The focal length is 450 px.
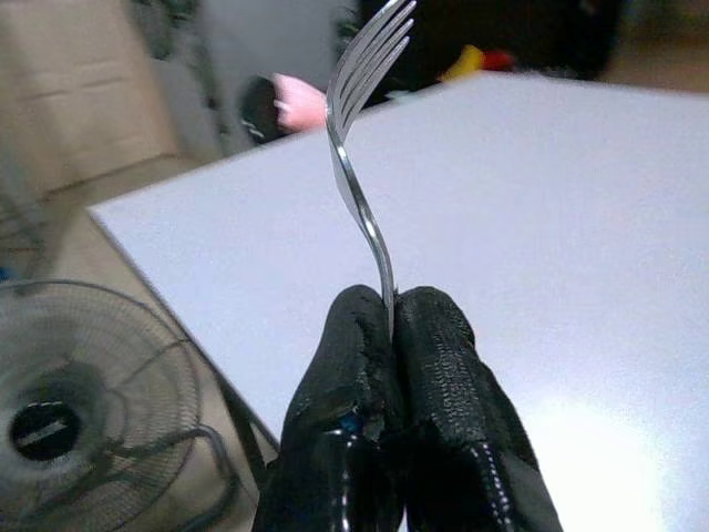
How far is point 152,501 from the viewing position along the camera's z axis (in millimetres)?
831

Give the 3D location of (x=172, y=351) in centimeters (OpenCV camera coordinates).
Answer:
(-31.7, 15.6, 77.3)

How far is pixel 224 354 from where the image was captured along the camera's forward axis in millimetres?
313

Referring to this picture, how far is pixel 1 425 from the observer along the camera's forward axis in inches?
26.00

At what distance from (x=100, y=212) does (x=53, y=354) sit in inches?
13.34

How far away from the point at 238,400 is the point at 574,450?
0.192 metres

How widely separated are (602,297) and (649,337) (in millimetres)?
42

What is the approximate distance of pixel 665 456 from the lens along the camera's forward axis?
0.218 m

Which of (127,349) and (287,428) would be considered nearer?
(287,428)

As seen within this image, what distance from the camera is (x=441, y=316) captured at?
0.264 ft

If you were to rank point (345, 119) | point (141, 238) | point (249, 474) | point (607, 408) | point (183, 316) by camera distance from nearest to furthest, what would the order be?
point (345, 119), point (607, 408), point (183, 316), point (141, 238), point (249, 474)

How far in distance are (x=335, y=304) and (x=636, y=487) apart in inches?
8.09

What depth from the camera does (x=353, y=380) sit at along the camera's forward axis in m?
0.063

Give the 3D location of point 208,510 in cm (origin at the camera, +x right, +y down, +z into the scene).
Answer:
(-26.9, 45.7, 82.0)

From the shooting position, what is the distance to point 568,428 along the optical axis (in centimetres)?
23.6

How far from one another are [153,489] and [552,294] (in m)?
0.847

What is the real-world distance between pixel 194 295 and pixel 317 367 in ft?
1.100

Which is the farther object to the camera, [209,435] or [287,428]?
[209,435]

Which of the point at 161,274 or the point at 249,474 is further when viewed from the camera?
the point at 249,474

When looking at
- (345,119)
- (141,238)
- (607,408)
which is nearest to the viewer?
(345,119)

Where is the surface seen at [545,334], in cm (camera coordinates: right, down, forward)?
(12.4, 4.7, 29.1)

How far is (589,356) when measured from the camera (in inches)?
10.74

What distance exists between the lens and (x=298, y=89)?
93.2 cm
